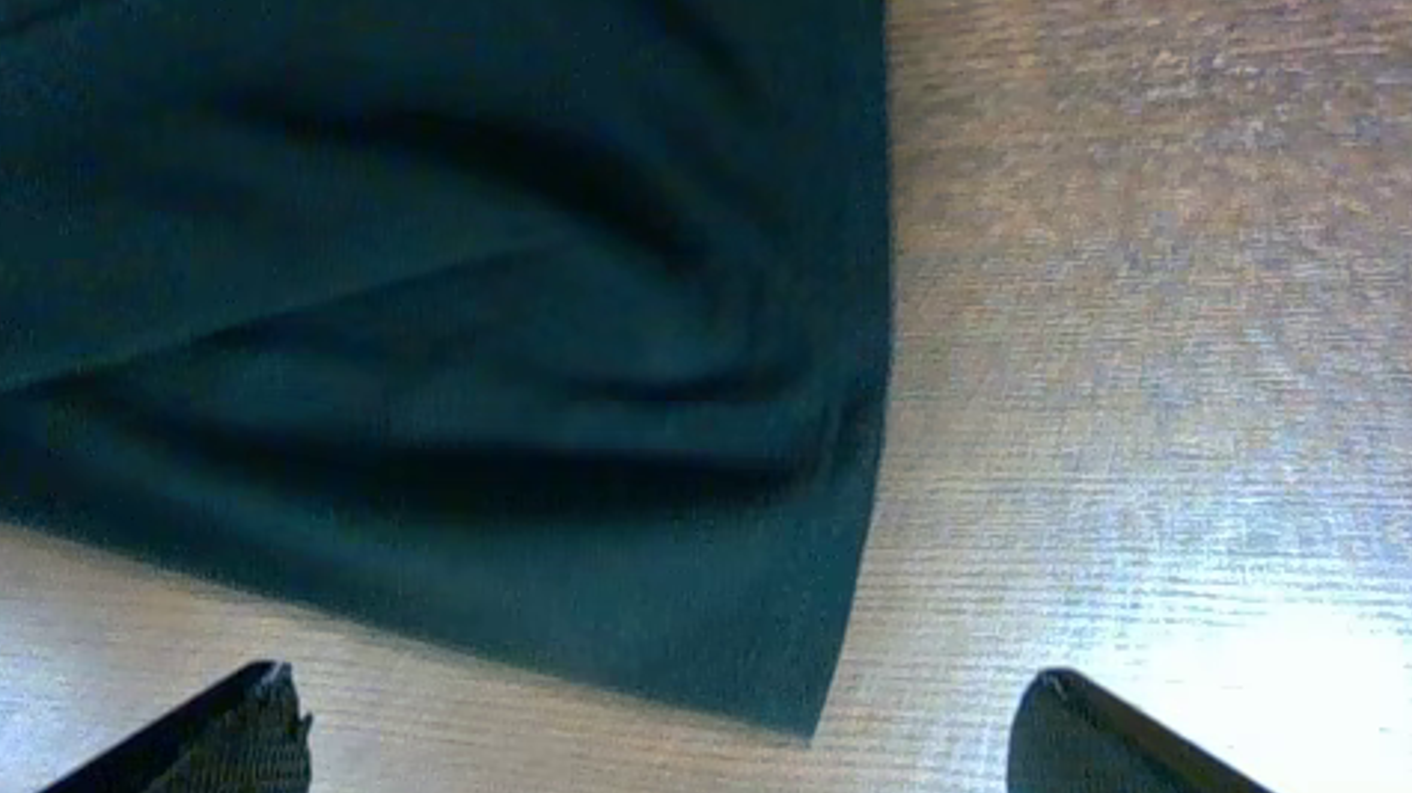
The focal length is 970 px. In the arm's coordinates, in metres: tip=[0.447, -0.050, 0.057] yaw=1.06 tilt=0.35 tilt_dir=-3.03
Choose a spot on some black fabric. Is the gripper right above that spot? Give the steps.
Black fabric: pixel (304, 250)
Where the gripper would land: (739, 523)
Offset right in the picture: about -0.075 m
Offset up in the picture: about 0.043 m
Picture right, in the arm's axes = (cos(yaw), sin(yaw)) = (cos(1.06), sin(1.06)) = (0.489, 0.872)
Picture up, in the arm's axes = (-sin(yaw), cos(yaw)) = (-0.872, 0.489)
Move = offset right * picture right + offset up * picture up = -0.075 * (0.489, 0.872) + 0.043 * (-0.872, 0.489) = (-0.074, -0.044) m
New position = tip + move = (0.447, -0.050) + (-0.074, -0.044) = (0.373, -0.094) m
Distance to move = sqrt((-0.074)^2 + (-0.044)^2) = 0.086 m
Lined up (within 0.02 m)? 0.086 >= 0.02, so no
